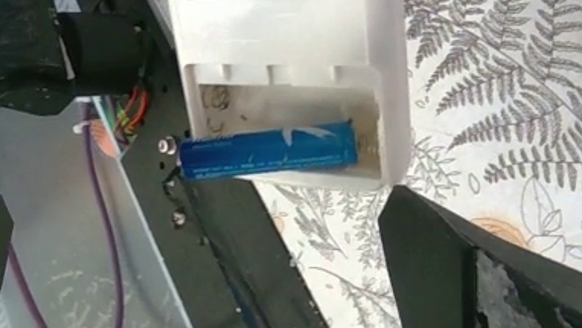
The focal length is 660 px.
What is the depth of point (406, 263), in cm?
13.2
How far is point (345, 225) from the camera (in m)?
0.368
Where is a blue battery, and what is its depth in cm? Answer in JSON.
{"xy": [314, 147], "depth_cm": 15.0}
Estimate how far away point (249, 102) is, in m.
0.159
